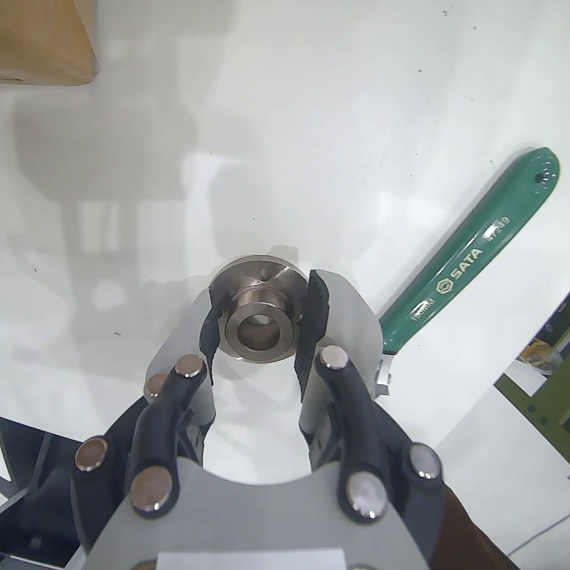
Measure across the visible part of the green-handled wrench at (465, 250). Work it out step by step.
Real size ≈ 2.1 cm
Edges: (449, 236), (485, 267)
Size in pixels = √((485 - 449)² + (267 - 236)²) = 48 px
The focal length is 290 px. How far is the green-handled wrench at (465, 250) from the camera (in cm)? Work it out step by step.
Distance from the camera = focal length · real size / size in pixels = 290 · 2.1 / 48 = 12.7 cm
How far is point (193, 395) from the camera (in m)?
0.08
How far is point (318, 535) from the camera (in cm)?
5.1
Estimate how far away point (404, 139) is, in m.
0.11
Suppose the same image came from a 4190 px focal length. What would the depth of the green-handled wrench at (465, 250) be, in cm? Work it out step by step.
Distance from the camera = focal length · real size / size in pixels = 4190 · 2.1 / 48 = 183.3 cm
